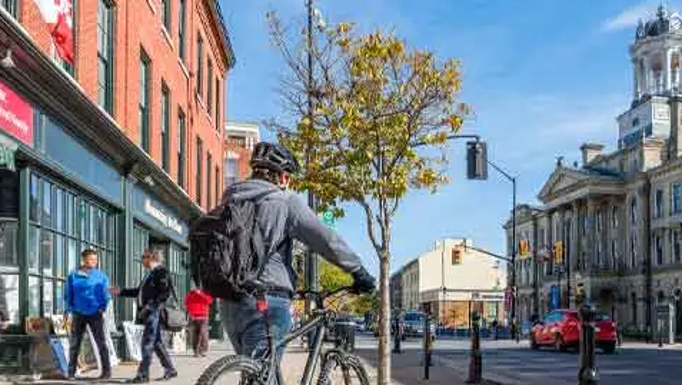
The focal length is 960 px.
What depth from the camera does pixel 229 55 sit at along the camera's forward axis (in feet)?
132

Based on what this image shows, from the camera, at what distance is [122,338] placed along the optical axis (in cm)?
1882

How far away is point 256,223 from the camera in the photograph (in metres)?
5.26

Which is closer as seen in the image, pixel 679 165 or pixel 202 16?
pixel 202 16

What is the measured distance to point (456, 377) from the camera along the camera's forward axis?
16605 mm

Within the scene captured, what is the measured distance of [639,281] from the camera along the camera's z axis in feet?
256

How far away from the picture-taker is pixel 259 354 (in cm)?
518

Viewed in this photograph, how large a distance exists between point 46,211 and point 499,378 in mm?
8274

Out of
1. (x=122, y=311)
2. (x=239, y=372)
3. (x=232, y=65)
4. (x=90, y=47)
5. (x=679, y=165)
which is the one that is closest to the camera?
(x=239, y=372)

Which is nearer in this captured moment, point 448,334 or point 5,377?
point 5,377

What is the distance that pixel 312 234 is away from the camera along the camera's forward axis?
17.8 ft

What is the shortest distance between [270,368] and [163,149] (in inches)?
798

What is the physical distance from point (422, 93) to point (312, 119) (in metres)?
1.38

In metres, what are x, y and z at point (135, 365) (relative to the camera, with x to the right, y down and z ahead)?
(-3.81, 3.20, 17.89)

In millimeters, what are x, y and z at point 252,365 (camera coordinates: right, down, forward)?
(-445, 870, 4835)

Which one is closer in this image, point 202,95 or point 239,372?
point 239,372

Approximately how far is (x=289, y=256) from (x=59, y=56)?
10.3m

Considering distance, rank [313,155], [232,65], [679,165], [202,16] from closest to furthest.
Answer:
[313,155], [202,16], [232,65], [679,165]

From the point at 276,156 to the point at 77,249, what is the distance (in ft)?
37.8

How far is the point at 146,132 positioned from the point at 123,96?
10.2 ft

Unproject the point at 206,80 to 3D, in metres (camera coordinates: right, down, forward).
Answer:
(-4.64, -3.85, 33.61)

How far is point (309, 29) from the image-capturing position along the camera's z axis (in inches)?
586

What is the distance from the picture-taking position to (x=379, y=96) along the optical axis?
36.6 ft
